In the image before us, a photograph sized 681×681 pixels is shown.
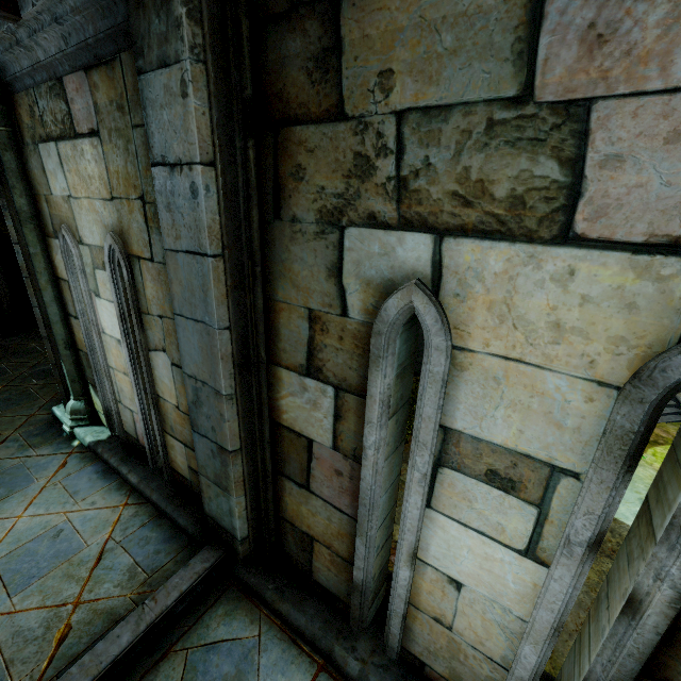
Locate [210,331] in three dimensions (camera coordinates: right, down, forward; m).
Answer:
(-0.81, -0.06, 2.13)

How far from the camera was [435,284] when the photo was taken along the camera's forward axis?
4.70 feet

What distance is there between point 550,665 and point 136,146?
1100 cm

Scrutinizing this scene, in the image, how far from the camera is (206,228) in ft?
6.11

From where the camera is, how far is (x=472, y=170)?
1.23 m

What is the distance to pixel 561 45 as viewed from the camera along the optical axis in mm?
1009

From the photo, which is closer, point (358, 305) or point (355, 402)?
point (358, 305)

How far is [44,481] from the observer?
149 inches

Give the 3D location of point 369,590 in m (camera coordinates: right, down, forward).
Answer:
(0.20, 1.69, 2.30)

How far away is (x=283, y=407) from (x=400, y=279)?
121cm

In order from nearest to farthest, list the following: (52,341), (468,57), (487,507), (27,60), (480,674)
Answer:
(468,57) < (487,507) < (480,674) < (27,60) < (52,341)

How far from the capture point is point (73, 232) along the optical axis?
330 centimetres

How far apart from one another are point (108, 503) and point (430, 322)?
155 inches

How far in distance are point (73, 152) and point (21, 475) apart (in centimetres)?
354

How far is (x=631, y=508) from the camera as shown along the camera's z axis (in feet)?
35.0

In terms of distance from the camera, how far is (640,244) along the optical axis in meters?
1.04

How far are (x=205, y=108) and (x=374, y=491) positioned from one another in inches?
87.0

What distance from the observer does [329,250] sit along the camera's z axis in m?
1.69

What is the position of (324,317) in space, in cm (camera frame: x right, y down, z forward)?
(-9, -12, 183)

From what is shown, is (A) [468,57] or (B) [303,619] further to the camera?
(B) [303,619]

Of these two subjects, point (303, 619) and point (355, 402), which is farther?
point (303, 619)

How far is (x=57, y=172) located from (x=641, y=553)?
189 inches

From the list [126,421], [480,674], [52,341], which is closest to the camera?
[480,674]
